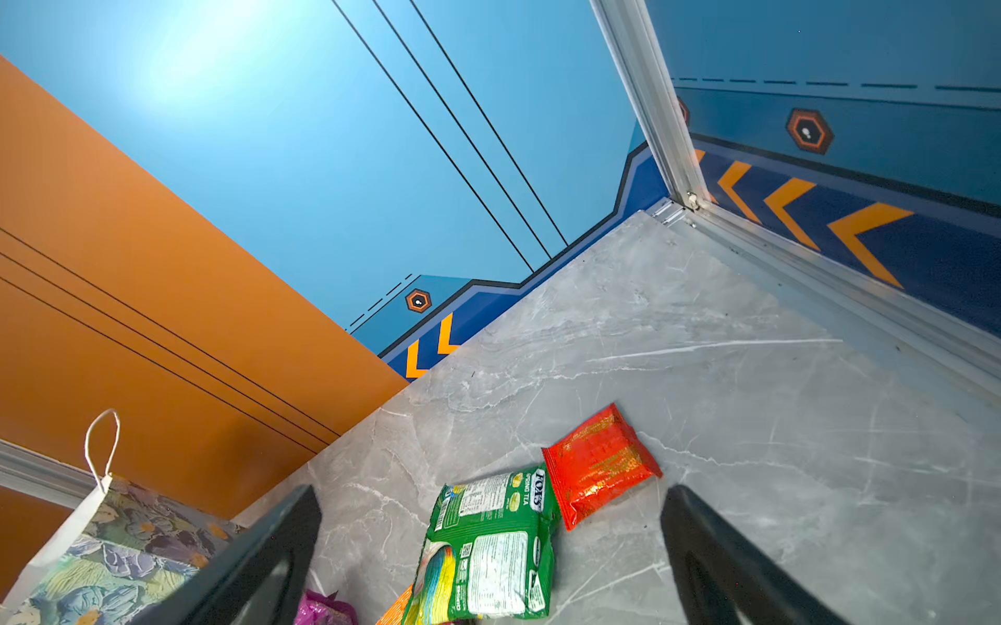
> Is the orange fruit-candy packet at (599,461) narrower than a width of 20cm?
yes
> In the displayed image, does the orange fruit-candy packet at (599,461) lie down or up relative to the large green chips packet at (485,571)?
up
